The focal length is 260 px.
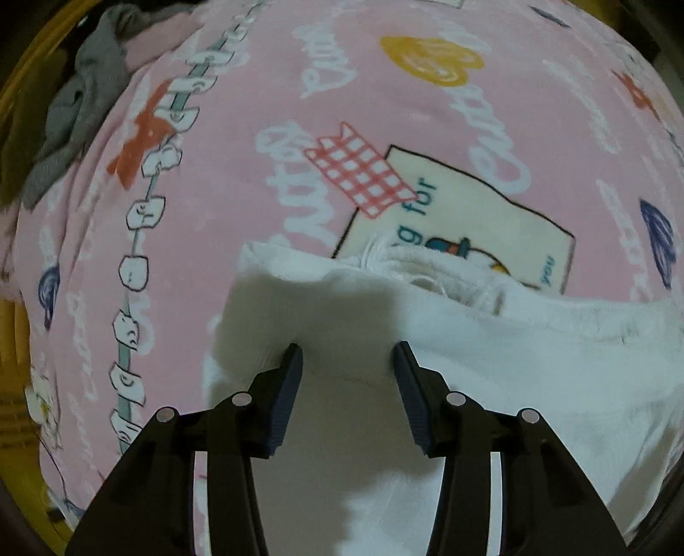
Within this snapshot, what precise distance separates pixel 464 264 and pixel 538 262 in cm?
7.1

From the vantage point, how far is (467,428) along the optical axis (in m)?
0.073

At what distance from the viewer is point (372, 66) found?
0.216 meters

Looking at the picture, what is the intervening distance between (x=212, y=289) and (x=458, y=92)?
0.306 meters

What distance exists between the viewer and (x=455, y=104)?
0.199m

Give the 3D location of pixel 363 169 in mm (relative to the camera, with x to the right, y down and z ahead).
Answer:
(15, -94, 203)

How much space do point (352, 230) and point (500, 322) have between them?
0.410 feet

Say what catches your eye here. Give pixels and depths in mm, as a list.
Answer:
- white garment (470, 364): 154 mm
- pink printed blanket (239, 141): 221 mm

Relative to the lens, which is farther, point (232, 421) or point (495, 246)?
point (495, 246)

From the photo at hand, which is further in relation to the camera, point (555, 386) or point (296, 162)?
point (296, 162)

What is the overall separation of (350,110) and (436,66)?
12.6cm

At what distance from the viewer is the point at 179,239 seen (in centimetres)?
21.6

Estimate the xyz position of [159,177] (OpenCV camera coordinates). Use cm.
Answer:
(-21.2, -12.1, 22.8)

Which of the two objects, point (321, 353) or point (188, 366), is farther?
point (188, 366)

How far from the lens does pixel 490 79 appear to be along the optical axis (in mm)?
197

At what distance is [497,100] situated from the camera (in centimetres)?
19.3

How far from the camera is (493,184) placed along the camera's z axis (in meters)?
0.184

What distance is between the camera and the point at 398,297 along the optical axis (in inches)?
5.79
